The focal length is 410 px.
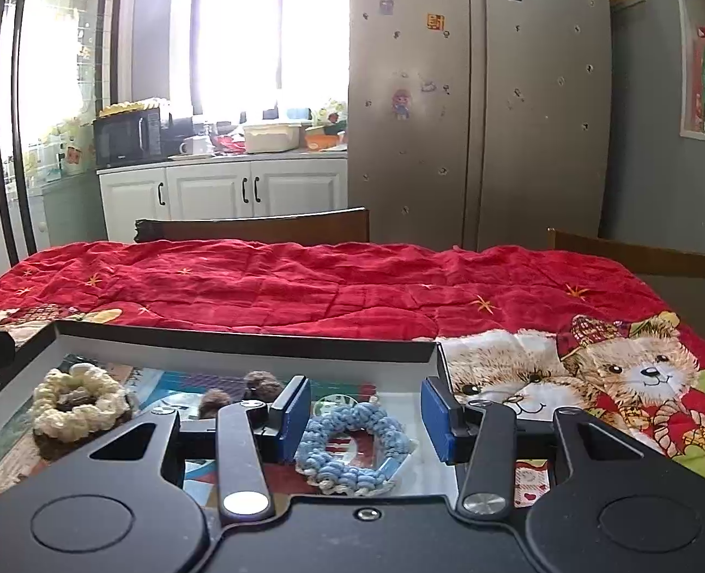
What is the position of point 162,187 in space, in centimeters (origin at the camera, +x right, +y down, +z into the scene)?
(-91.5, -47.1, 176.7)

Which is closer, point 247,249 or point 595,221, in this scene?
point 247,249

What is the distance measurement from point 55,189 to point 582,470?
7.576 feet

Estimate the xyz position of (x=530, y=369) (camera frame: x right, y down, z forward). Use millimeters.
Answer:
(136, 64, 285)

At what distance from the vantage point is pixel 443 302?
0.391 m

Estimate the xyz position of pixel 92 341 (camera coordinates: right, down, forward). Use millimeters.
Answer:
(-213, 45, 283)

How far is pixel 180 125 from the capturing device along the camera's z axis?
1827 millimetres

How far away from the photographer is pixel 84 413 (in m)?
0.185

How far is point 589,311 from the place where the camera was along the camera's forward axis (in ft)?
1.194

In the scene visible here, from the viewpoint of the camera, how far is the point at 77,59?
5.205 feet

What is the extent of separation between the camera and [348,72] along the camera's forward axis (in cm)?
117.4

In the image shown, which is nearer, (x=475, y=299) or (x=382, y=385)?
(x=382, y=385)

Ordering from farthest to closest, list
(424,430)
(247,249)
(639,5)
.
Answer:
(639,5), (247,249), (424,430)

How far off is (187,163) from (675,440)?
6.315 ft

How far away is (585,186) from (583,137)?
173 millimetres

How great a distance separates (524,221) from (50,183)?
2.181 meters

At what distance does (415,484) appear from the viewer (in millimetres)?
188

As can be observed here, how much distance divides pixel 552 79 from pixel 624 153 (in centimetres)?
36.3

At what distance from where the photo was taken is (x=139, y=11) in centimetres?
175.6

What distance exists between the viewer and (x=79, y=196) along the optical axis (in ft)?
5.963

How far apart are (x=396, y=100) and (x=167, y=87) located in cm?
149.7

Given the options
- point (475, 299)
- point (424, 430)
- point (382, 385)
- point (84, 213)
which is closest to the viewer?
point (424, 430)

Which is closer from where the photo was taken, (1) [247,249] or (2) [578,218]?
(1) [247,249]
